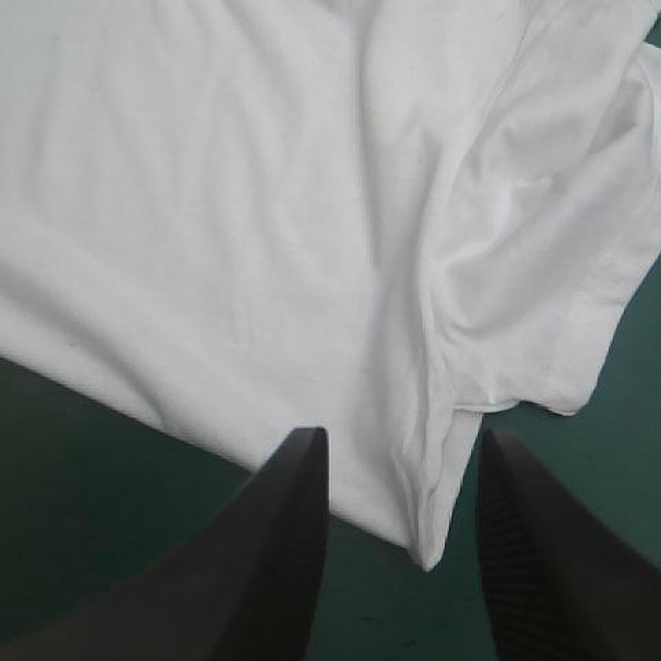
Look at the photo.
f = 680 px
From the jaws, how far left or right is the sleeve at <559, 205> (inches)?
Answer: right by 2.9 in
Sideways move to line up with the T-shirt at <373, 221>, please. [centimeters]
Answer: left by 1.2 cm
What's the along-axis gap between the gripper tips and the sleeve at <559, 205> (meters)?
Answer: 0.202 m
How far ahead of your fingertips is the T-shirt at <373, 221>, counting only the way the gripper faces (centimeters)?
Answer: 21.6 cm
